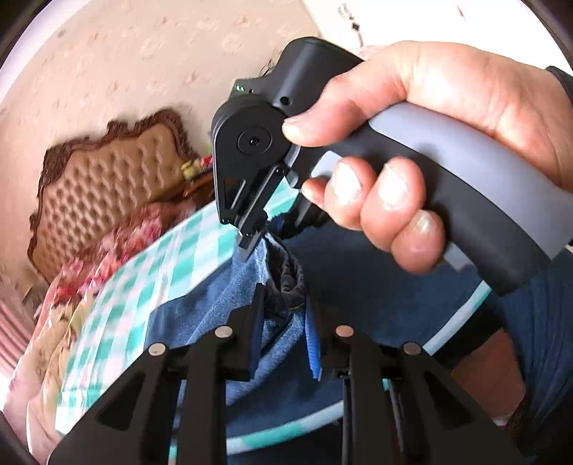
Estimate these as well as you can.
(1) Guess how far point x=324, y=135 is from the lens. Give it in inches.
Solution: It's about 3.2 in away.
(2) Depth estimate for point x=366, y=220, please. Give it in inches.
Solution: It's roughly 3.0 in from the lens.
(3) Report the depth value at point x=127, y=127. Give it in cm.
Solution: 115.1 cm from the camera.
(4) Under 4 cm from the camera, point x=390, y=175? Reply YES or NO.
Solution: NO.
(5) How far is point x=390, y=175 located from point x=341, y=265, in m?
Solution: Somewhere around 0.164 m.
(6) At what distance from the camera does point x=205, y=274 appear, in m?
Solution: 0.340 m, roughly.
